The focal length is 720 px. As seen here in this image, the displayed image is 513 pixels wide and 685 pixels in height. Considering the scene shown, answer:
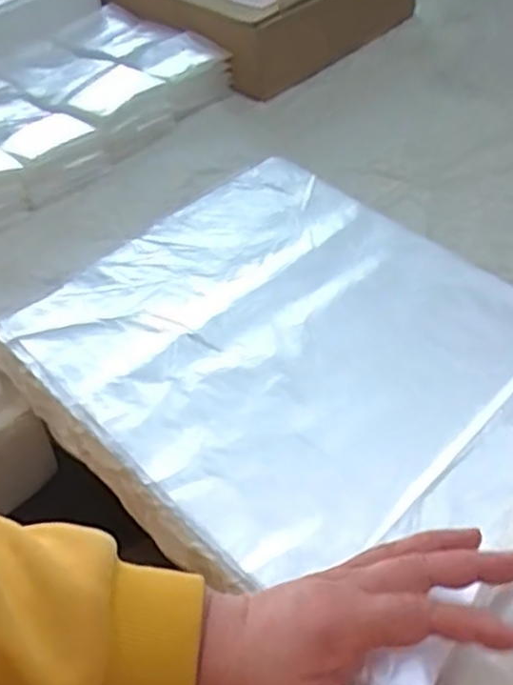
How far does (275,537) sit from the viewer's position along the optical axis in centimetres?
42.9

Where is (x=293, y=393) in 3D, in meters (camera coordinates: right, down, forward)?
(0.026, 0.036, 0.504)

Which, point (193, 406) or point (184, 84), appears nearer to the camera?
point (193, 406)

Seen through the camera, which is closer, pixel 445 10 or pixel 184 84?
pixel 184 84

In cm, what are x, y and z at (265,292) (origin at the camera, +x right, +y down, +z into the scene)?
(0.7, -3.9, 56.7)

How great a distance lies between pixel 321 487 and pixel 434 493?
2.75 inches

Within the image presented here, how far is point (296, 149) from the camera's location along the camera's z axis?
692 mm

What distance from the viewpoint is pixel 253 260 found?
593 millimetres

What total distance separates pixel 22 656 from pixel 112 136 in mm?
510

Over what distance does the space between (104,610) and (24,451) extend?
14.75 inches

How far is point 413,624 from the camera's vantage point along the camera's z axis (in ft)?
1.04

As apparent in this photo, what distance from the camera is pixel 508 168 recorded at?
62.6cm

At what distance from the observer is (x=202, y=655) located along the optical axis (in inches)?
12.61

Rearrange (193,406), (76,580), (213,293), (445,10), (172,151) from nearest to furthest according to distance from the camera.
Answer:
1. (76,580)
2. (193,406)
3. (213,293)
4. (172,151)
5. (445,10)

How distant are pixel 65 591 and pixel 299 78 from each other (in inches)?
24.68

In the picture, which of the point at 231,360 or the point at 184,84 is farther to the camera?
the point at 184,84

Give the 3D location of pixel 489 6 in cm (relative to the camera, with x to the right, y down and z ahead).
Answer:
(26.3, -37.7, 82.3)

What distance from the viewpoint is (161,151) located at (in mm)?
709

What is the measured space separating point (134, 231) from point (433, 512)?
0.35 metres

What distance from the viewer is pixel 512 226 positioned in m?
0.58

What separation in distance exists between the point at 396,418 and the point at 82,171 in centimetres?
38.6

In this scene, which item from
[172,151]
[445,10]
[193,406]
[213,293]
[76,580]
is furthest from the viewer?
[445,10]

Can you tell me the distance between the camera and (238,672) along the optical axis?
310 mm
